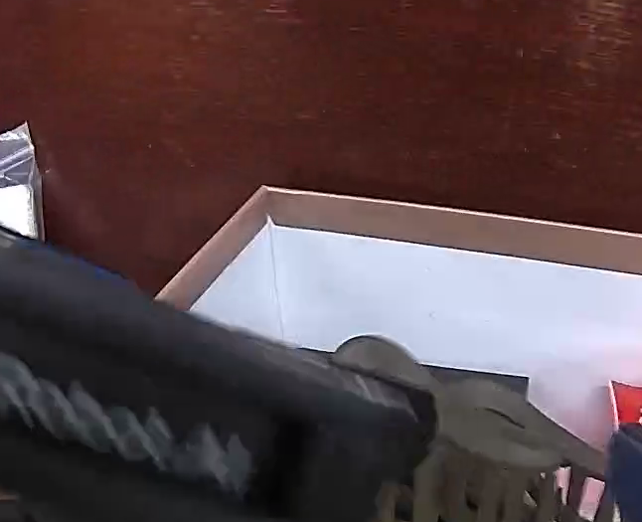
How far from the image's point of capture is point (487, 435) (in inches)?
7.42

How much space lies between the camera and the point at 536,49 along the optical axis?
232 mm

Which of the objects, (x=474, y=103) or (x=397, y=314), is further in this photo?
(x=397, y=314)

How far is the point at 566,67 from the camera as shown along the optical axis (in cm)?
23.0

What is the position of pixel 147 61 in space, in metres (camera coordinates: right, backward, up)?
(-0.073, -0.292, 0.081)

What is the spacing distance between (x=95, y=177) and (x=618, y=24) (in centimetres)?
23.2

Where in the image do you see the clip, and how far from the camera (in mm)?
[498, 467], 180 mm

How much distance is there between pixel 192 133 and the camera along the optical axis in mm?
299

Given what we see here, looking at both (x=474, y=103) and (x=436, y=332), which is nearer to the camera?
(x=474, y=103)

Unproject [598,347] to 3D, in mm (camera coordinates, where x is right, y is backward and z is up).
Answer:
(102, -261, -32)

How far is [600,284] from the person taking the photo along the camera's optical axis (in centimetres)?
24.9

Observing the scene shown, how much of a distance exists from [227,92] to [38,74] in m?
0.102

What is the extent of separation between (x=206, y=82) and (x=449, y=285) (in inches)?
4.86

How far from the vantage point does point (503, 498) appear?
18.2 cm

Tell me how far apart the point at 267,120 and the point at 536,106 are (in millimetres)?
103

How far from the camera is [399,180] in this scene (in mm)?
273

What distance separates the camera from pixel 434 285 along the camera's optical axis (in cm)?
27.4
